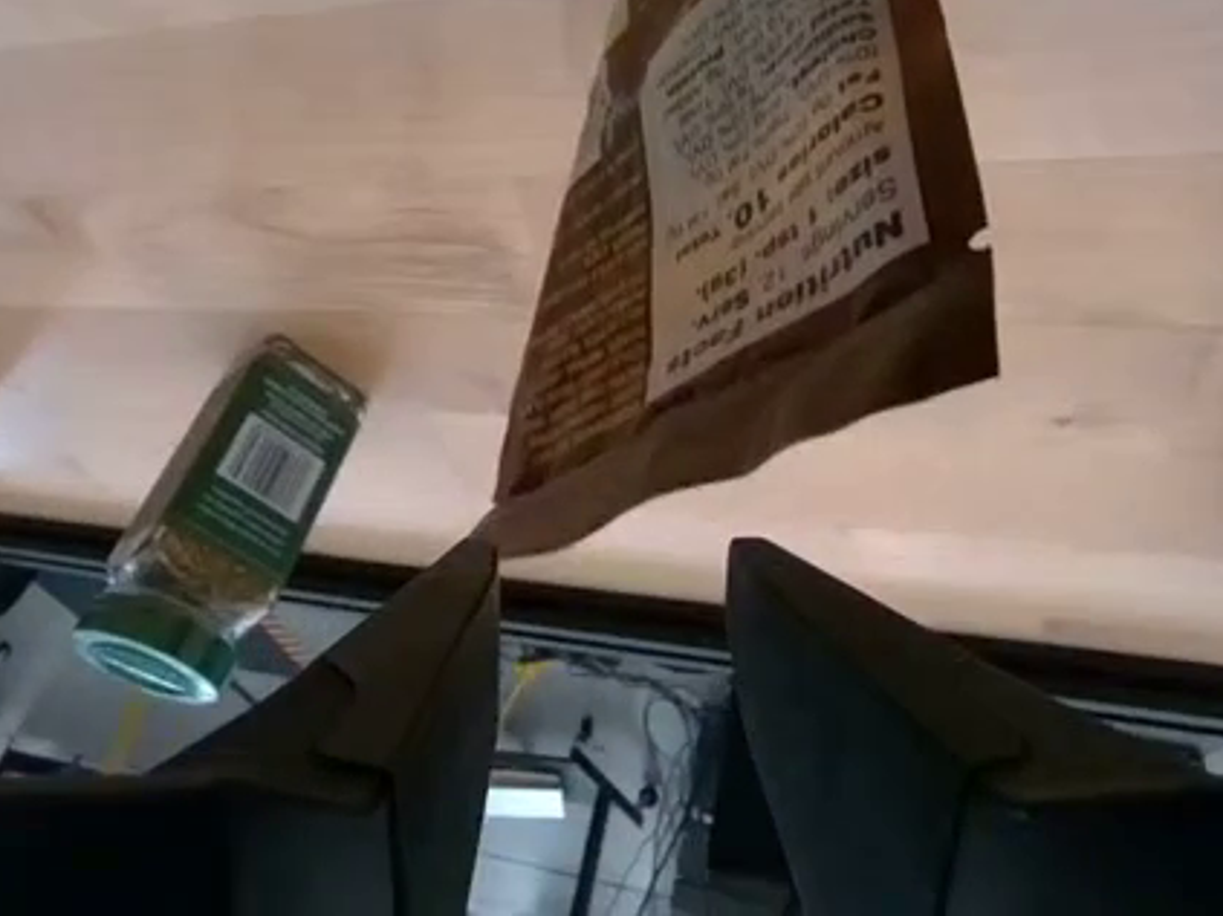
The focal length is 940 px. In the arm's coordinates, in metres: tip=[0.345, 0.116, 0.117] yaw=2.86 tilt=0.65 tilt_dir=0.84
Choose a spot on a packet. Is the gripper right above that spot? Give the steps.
Packet: pixel (753, 177)
Going straight down, the gripper lands at: (792, 25)
Gap right in the image ≈ 0.003 m
Gap up in the image ≈ 0.027 m, after correcting for the viewing angle (in raw pixels, the point is below the landing spot)
Image right, in the arm's axes = (cos(yaw), sin(yaw)) = (cos(2.86), sin(2.86)) = (-0.961, 0.278)
Image up, in the arm's axes = (-sin(yaw), cos(yaw)) = (-0.278, -0.961)
Move = gap right * image right + gap up * image up = 0.003 * (-0.961, 0.278) + 0.027 * (-0.278, -0.961) = (-0.010, -0.025) m
Goal = tip + move = (0.345, 0.116) + (-0.010, -0.025) = (0.335, 0.091) m
Length of the move = sqrt((-0.010)^2 + (-0.025)^2) = 0.027 m
Lined up (within 0.02 m)? 0.027 >= 0.02, so no
